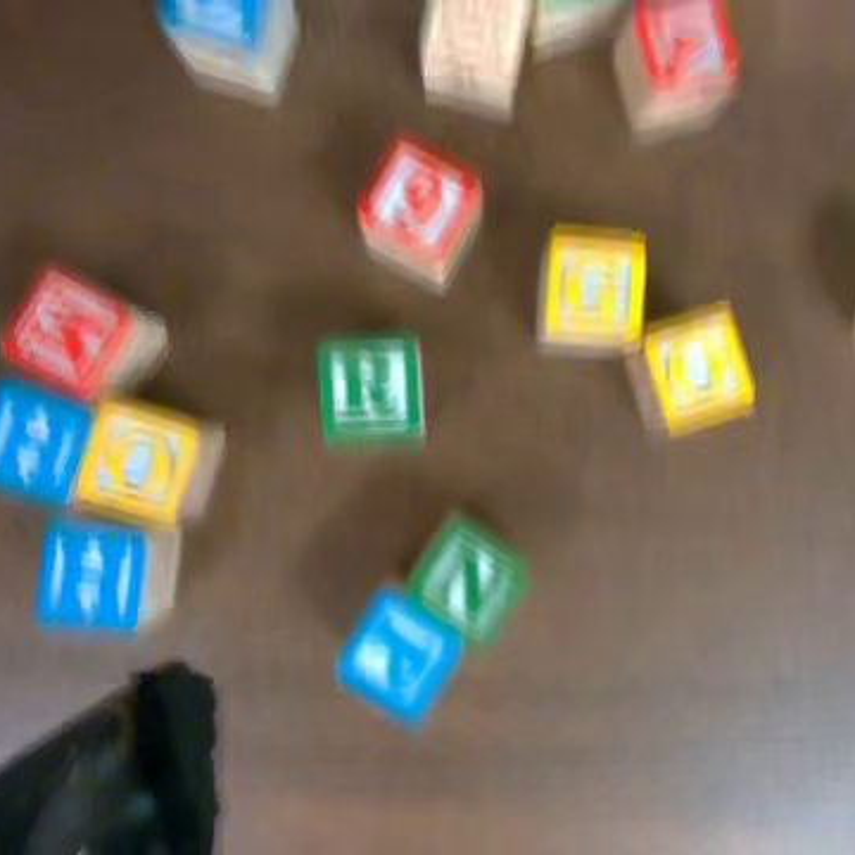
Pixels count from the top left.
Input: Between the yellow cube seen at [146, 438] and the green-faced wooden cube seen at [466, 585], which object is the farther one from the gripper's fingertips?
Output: the yellow cube
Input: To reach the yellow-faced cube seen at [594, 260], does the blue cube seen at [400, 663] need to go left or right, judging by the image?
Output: right
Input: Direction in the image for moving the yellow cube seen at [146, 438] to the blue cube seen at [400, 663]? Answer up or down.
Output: down
